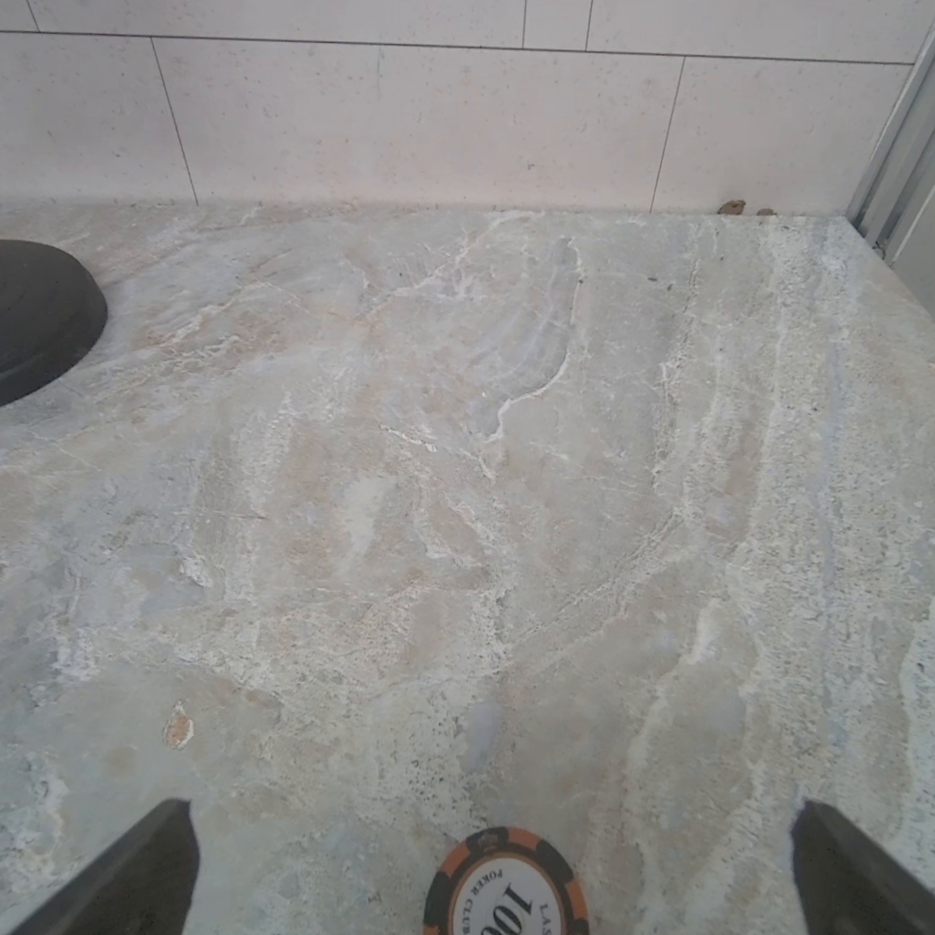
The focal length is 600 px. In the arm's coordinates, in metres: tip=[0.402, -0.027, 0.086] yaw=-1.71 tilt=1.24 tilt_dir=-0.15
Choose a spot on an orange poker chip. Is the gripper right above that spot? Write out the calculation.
Orange poker chip: pixel (504, 912)
Spot straight below the gripper: (482, 934)
Gap right in the picture ≈ 0.006 m
Gap up in the picture ≈ 0.004 m
Picture right, in the arm's axes = (cos(yaw), sin(yaw)) = (cos(-1.71), sin(-1.71)) = (-0.139, -0.990)
Picture up, in the arm's axes = (-sin(yaw), cos(yaw)) = (0.990, -0.139)
Move = gap right × picture right + gap up × picture up = 0.006 × (-0.139, -0.990) + 0.004 × (0.990, -0.139) = (0.003, -0.006) m
Target = tip + move = (0.402, -0.027) + (0.003, -0.006) = (0.405, -0.033) m
Distance to move = √(0.003² + (-0.006)²) = 0.007 m
Lined up (within 0.02 m)? 0.007 < 0.02, so yes
